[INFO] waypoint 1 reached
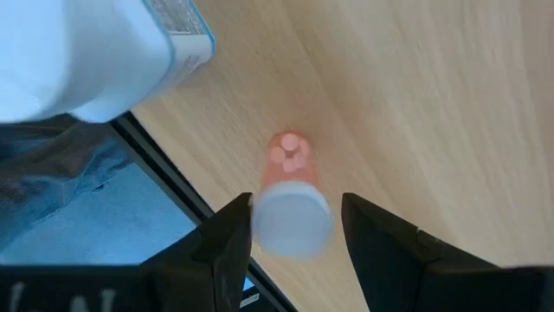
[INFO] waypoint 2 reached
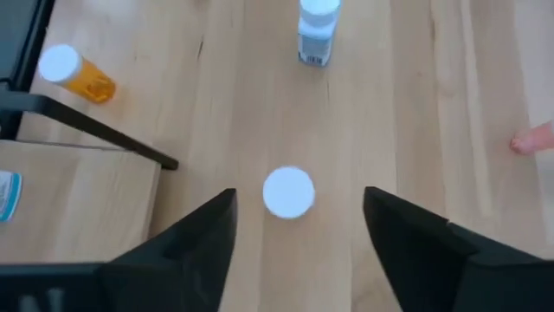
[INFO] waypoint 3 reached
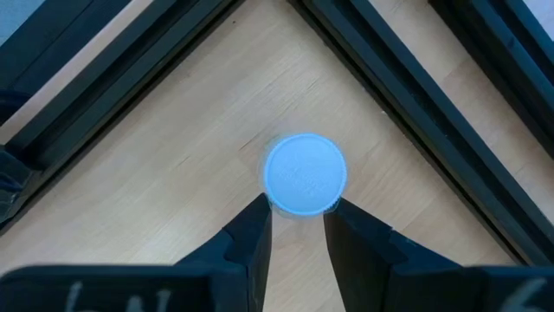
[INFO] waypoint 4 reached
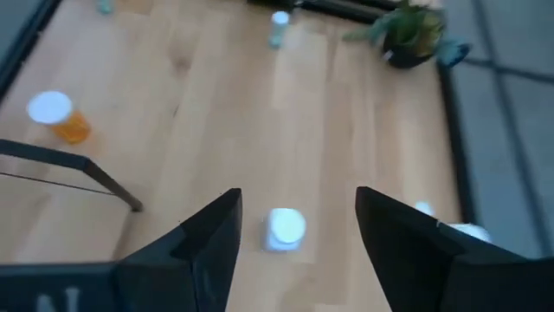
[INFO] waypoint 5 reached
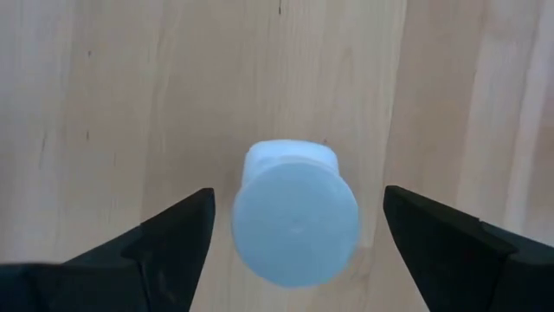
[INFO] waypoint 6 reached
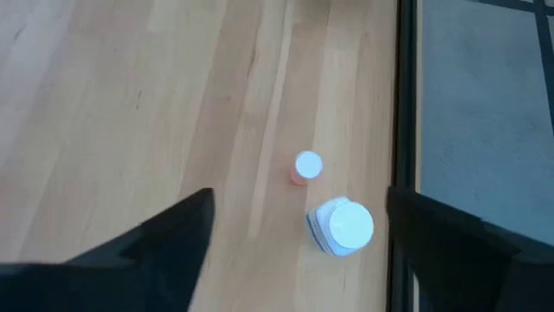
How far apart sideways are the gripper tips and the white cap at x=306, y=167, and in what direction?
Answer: right: 1.7 cm
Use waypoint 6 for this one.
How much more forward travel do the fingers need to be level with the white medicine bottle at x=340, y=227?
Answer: 10.4 cm
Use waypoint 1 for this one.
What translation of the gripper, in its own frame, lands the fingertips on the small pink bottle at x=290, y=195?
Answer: left: 0.6 cm, up: 1.4 cm and back: 1.9 cm
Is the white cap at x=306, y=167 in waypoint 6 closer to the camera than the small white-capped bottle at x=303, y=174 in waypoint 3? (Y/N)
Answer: N
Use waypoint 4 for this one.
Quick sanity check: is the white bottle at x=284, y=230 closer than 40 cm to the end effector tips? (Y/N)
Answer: Y
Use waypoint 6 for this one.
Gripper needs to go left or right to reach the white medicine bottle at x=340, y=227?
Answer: right
